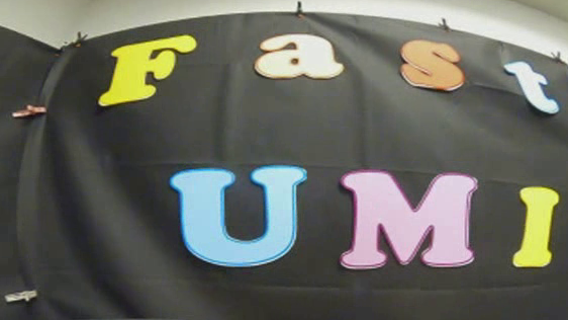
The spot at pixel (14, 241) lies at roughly 71.4 centimetres from the camera.
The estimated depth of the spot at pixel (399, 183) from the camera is 77.7 centimetres.
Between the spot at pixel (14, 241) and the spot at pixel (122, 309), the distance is 44.1 centimetres.
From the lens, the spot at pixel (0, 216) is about 67.8 centimetres away.
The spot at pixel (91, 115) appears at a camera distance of 81.2 centimetres.
